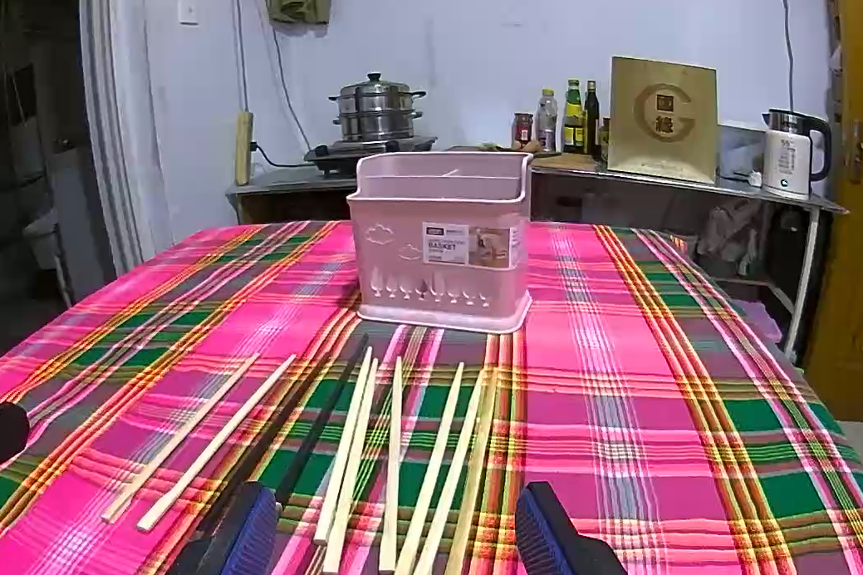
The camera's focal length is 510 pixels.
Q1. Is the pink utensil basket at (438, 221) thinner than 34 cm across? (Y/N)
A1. Y

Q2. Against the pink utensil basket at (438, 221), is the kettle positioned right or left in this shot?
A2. right

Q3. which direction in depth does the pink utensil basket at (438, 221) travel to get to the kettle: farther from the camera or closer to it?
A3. farther

